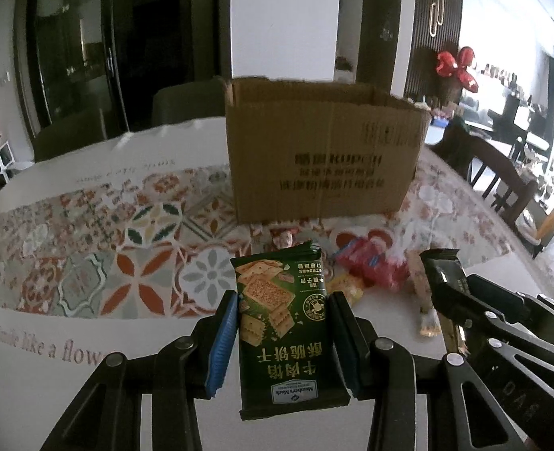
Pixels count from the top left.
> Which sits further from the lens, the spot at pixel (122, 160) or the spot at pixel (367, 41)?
spot at pixel (367, 41)
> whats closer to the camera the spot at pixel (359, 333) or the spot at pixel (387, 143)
spot at pixel (359, 333)
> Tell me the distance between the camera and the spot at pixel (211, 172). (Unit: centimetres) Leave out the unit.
40.8
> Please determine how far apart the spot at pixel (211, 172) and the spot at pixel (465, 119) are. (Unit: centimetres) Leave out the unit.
322.7
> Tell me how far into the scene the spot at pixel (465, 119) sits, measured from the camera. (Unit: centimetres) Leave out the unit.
215.9
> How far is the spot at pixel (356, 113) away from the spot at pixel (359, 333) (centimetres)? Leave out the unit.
21.1
